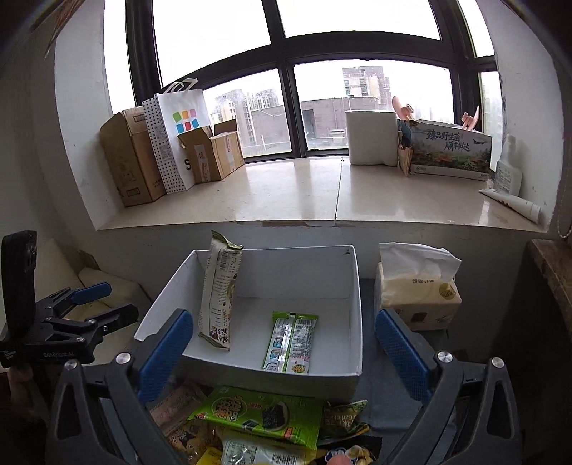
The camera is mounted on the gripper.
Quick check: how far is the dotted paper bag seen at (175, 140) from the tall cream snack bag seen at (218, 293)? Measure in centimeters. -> 65.0
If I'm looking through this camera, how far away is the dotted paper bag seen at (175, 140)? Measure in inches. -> 26.3
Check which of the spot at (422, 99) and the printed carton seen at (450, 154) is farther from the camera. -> spot at (422, 99)
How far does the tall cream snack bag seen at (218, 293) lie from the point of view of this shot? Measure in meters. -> 0.322
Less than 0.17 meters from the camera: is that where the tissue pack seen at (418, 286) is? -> no
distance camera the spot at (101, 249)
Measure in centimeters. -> 73.0
